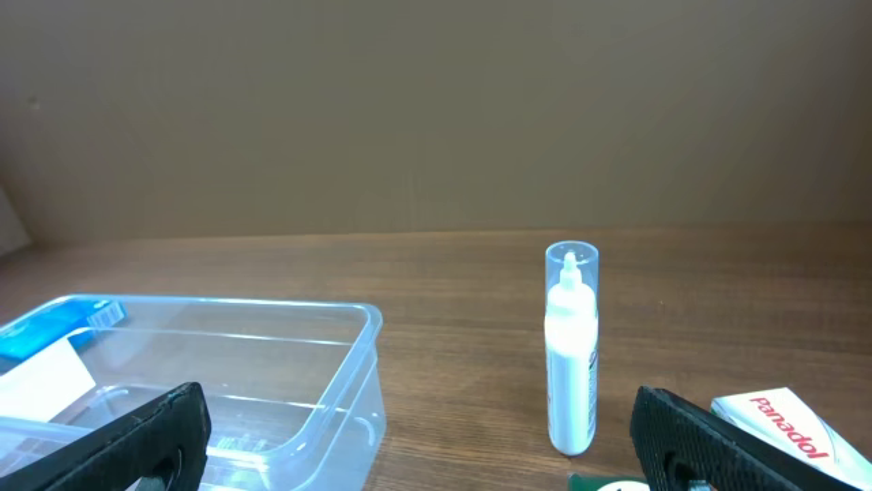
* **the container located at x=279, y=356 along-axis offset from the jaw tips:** 204 millimetres.
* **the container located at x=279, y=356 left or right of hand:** Left.
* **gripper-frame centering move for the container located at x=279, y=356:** Left 120 millimetres, then down 151 millimetres.
